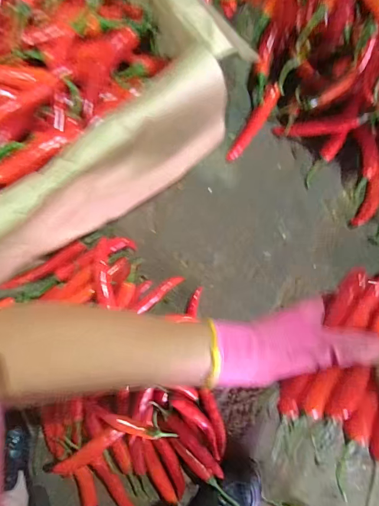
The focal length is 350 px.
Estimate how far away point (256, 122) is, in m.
0.542
